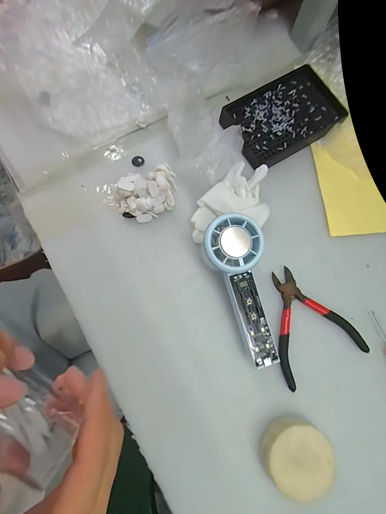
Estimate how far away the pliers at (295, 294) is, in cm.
27.8
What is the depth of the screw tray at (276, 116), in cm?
31.7
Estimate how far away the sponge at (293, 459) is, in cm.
24.2
